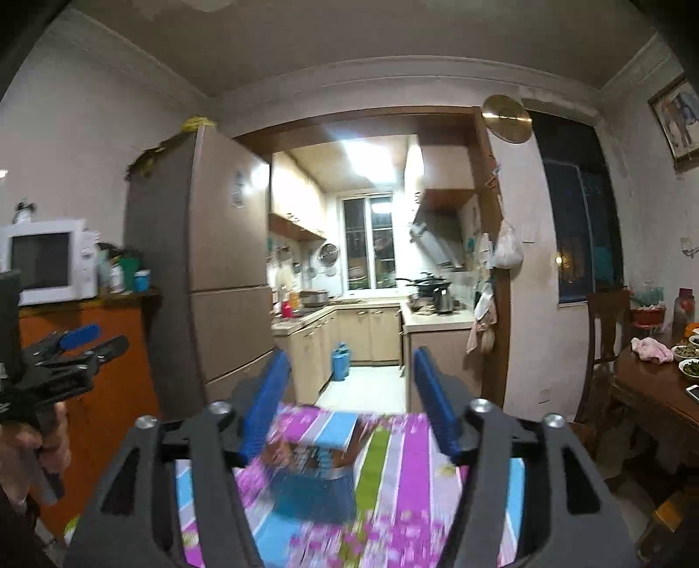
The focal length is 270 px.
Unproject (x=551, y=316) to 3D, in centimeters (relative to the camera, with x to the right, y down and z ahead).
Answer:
(117.7, 16.0, 125.4)

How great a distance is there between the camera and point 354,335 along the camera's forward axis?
10.518 ft

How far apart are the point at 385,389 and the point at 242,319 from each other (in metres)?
1.794

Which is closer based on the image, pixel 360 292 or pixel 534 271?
pixel 534 271

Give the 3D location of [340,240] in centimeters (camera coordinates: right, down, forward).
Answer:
(-14.2, -67.3, 370.3)

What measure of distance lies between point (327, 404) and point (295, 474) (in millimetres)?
2049

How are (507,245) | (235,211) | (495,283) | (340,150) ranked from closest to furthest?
(235,211) → (507,245) → (495,283) → (340,150)

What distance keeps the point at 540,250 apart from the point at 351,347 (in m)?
2.442

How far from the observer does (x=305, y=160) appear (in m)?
2.480

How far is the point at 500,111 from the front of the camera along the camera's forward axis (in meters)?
1.198

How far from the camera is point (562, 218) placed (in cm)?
126.2

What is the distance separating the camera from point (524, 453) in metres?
0.060

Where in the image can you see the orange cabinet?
(109,393)

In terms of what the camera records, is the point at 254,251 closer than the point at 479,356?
Yes

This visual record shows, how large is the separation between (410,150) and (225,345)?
6.836ft

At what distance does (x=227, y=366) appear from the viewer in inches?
39.82

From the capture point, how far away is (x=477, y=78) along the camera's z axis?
1218mm

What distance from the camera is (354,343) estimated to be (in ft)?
10.569
